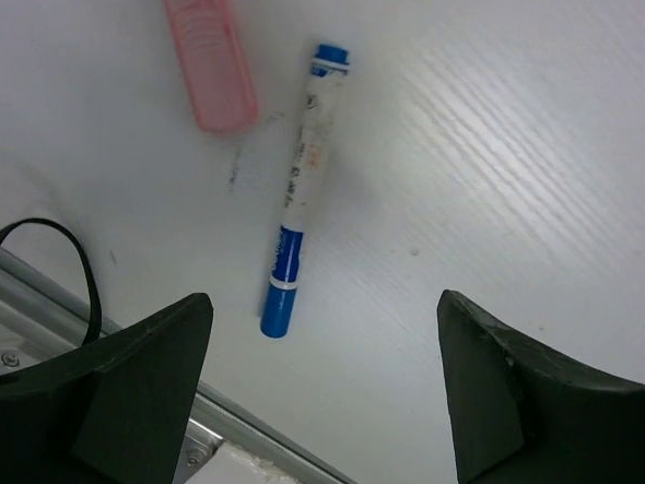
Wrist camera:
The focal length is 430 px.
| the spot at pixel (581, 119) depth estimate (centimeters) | 18.7 |
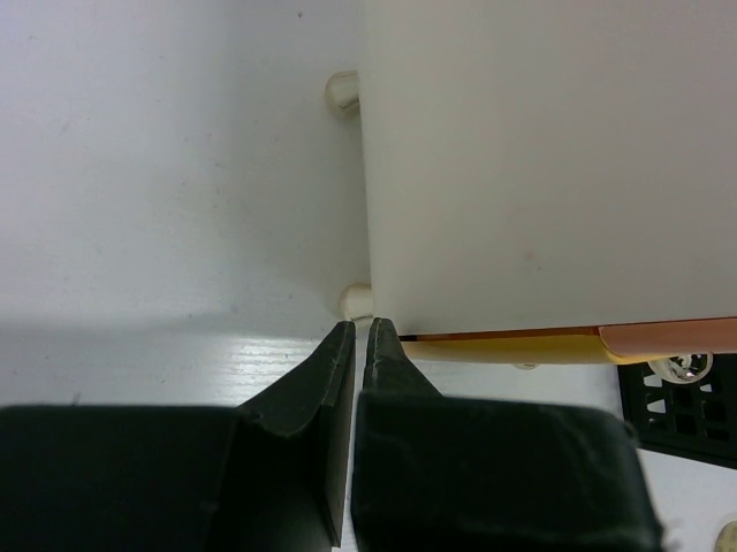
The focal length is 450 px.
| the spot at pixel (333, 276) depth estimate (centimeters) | 25.4 |
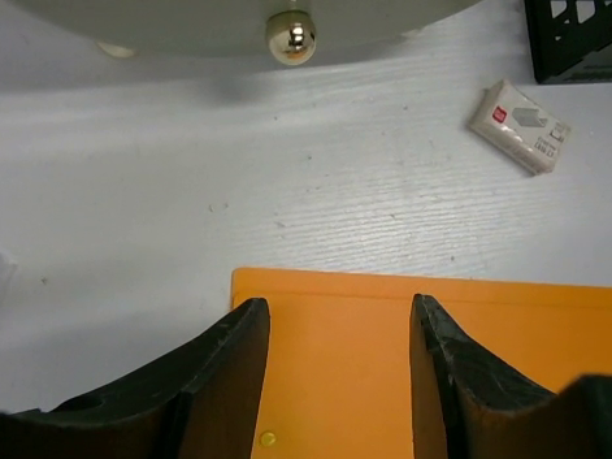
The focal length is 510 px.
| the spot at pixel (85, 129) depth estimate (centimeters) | 26.7 |
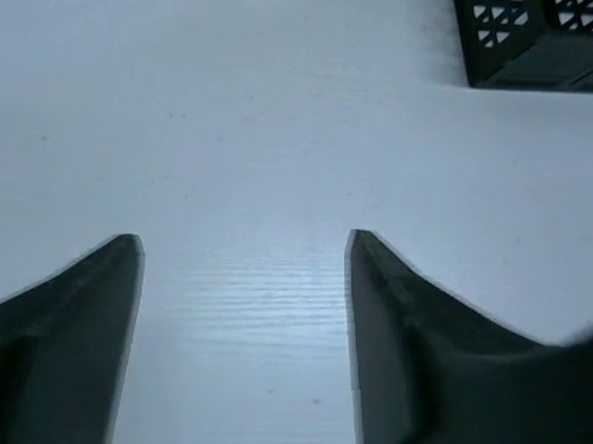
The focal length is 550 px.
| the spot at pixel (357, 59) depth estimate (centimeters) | 42.6 |
